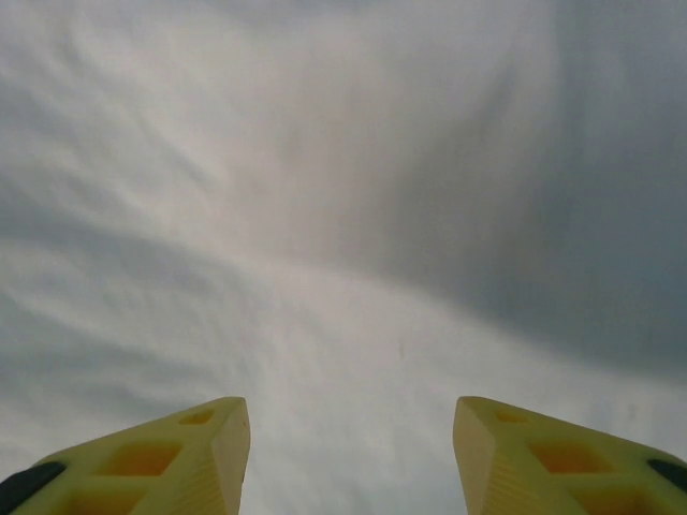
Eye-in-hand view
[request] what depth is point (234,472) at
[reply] The depth is 85 mm.
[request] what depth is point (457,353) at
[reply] The depth is 168 mm.
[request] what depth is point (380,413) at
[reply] The depth is 176 mm.
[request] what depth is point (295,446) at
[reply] The depth is 185 mm.
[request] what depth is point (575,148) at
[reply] The depth is 155 mm.
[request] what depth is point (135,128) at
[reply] The depth is 173 mm.
